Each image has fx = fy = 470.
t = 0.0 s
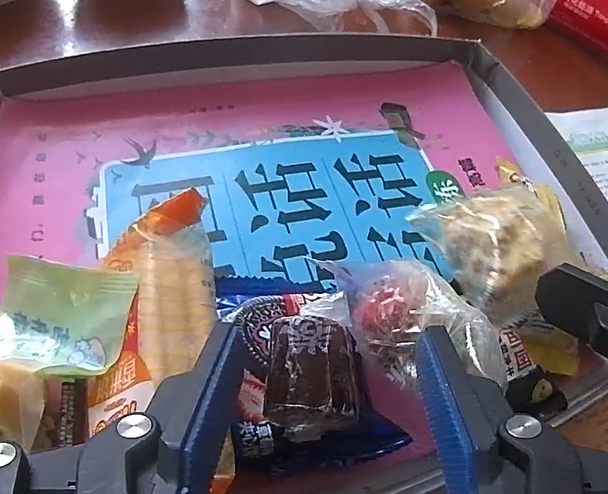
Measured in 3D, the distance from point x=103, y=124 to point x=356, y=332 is 0.167 metres.
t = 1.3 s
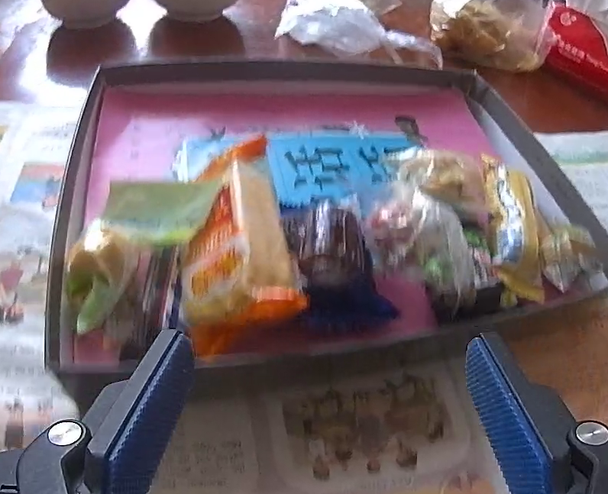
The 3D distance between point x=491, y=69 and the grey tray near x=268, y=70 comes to 0.290 metres.
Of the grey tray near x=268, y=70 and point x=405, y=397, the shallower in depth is point x=405, y=397.
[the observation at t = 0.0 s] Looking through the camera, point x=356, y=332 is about 0.147 metres away.
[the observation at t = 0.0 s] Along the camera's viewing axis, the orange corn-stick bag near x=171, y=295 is 0.136 metres out.
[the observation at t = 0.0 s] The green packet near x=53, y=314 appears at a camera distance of 0.147 metres.
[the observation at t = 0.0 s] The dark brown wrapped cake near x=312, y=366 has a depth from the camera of 0.126 metres.
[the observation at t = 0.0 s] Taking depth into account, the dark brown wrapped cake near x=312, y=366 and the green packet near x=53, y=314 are 0.092 metres apart.
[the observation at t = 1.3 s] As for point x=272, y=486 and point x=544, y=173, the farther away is point x=544, y=173.
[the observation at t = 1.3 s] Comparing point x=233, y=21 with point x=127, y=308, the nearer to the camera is point x=127, y=308.
